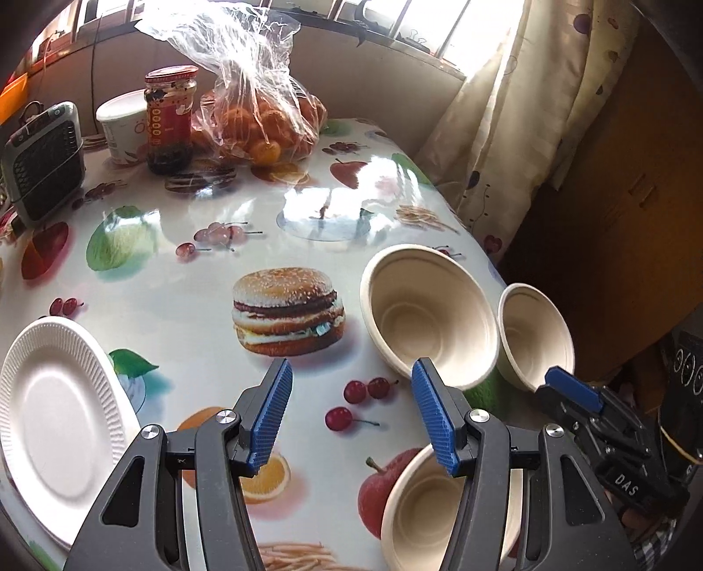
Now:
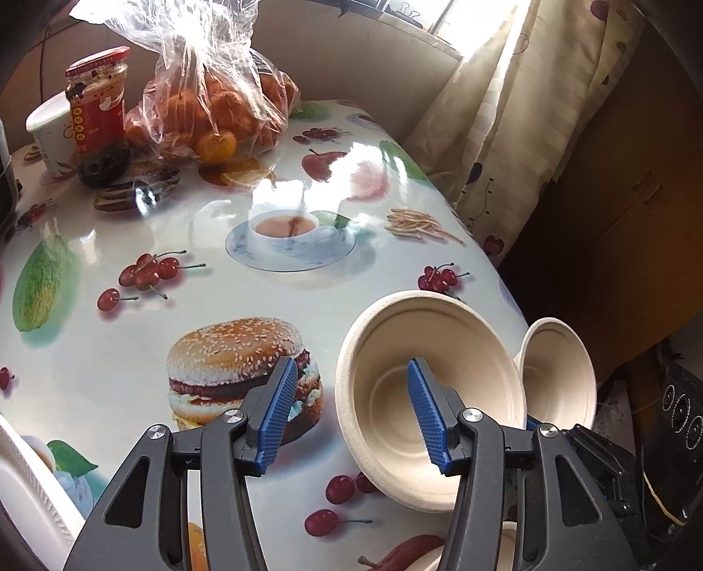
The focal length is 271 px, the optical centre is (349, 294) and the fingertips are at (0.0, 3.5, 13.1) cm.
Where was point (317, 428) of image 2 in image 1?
[340, 342]
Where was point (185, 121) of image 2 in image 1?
[242, 130]
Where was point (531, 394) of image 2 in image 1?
[514, 350]
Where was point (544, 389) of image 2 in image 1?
[527, 349]
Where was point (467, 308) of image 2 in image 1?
[449, 263]
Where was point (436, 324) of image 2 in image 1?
[431, 273]
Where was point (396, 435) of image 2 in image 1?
[401, 351]
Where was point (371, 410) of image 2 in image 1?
[382, 330]
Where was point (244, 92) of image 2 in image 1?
[287, 111]
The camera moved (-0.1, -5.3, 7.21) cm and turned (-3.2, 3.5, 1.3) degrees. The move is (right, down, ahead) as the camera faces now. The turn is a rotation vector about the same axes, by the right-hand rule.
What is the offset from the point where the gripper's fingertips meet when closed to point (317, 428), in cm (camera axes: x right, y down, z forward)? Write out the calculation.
Same point in image 1: (340, 342)
Lens distortion: too large to triangulate
Estimated depth ≈ 14.7 cm
Right of the camera ≈ -1.9 cm
Down from the camera ≈ 8.0 cm
From the fingertips = (right, down, depth) - fingertips = (-1.9, 8.0, 14.7) - (0.0, 3.5, 13.1) = (-1.9, 4.5, 1.6) cm
Between the fingers? no
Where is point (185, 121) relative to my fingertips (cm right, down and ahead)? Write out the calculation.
Same point in image 1: (242, 130)
Lens distortion: too large to triangulate
Estimated depth ≈ 18.1 cm
Right of the camera ≈ -15.5 cm
Down from the camera ≈ -16.5 cm
From the fingertips = (right, down, depth) - fingertips = (-15.5, -16.5, 18.1) - (0.0, 3.5, 13.1) = (-15.5, -20.0, 5.0) cm
Between the fingers? no
